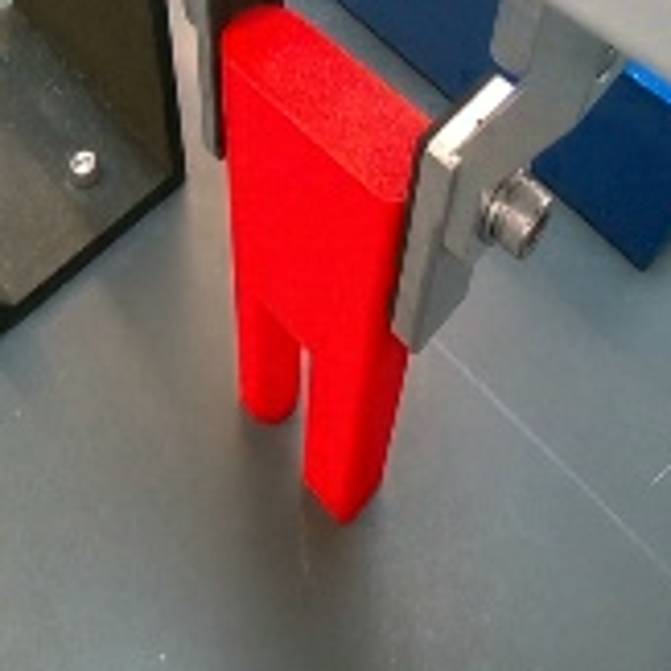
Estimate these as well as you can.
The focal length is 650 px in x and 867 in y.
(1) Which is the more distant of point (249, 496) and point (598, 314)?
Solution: Point (598, 314)
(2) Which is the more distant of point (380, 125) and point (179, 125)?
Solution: Point (179, 125)
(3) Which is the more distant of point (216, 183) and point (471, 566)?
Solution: Point (216, 183)
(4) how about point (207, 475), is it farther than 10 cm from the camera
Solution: Yes
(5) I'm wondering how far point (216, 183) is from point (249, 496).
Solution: 10.3 cm
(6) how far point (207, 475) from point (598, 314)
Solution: 14.5 cm
